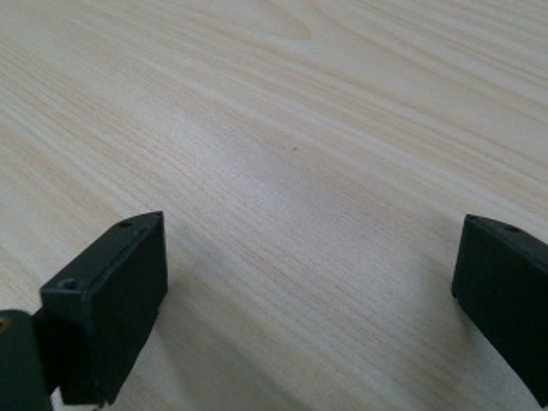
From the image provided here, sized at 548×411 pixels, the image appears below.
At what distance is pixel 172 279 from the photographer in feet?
0.35

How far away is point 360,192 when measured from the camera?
11.9cm

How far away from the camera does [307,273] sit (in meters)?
0.11

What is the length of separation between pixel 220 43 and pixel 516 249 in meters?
0.13

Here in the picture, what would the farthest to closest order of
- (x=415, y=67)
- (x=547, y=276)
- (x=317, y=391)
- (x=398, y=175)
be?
1. (x=415, y=67)
2. (x=398, y=175)
3. (x=317, y=391)
4. (x=547, y=276)

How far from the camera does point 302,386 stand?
3.67 inches

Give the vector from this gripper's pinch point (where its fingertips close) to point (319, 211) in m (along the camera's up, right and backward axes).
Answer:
(0.007, 0.006, -0.004)

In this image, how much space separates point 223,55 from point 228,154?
4.9 cm

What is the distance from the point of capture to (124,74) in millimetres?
146

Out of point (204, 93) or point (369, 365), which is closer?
point (369, 365)

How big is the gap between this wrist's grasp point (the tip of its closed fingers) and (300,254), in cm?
0.6

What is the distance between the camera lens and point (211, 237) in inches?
4.44

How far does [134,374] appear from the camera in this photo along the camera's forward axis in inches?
3.73

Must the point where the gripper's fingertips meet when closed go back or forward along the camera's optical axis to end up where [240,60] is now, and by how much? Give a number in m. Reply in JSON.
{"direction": "forward", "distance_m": 0.036}

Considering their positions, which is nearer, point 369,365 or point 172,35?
point 369,365

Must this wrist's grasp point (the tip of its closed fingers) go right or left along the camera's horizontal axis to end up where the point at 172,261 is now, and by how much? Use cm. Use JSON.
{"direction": "left", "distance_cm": 3.9}

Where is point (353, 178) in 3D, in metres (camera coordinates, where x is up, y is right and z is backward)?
(0.009, 0.026, -0.122)

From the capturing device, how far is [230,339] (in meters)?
0.10

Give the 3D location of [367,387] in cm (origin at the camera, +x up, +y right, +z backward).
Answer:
(-4.6, 2.3, -9.3)

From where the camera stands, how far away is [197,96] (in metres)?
0.14

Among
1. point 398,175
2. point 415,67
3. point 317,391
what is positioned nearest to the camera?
point 317,391

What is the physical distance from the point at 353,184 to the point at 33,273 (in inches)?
3.98

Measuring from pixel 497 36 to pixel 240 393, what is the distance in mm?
166

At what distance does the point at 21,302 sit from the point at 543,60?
0.661ft

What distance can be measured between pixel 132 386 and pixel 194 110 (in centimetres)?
9.2

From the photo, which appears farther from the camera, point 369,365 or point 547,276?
point 369,365

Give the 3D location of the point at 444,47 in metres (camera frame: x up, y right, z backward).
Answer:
(0.064, 0.069, -0.151)
